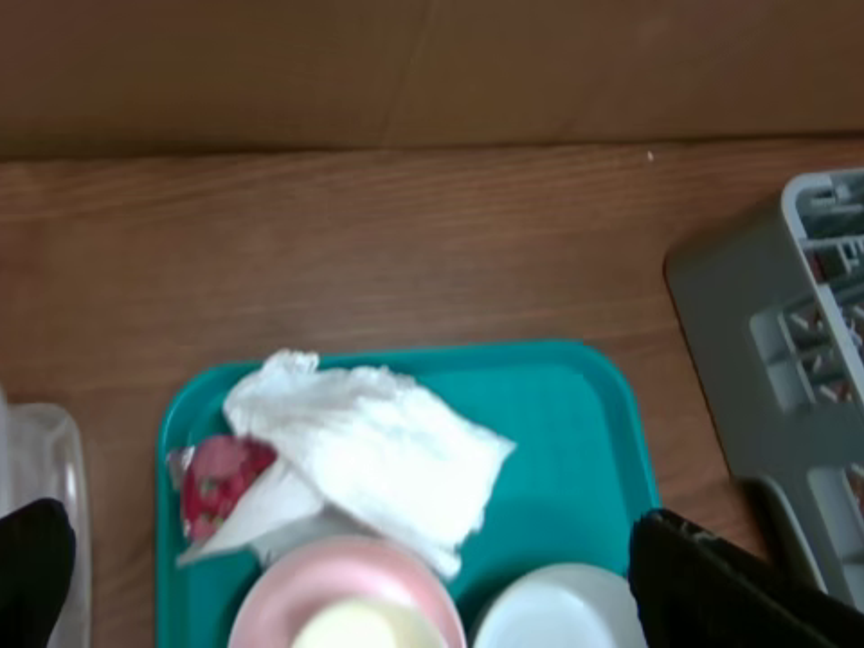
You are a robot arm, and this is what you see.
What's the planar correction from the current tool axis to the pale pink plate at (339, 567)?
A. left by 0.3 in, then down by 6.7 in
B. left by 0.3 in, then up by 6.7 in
A
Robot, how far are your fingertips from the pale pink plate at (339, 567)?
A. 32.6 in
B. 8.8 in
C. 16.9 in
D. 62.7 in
B
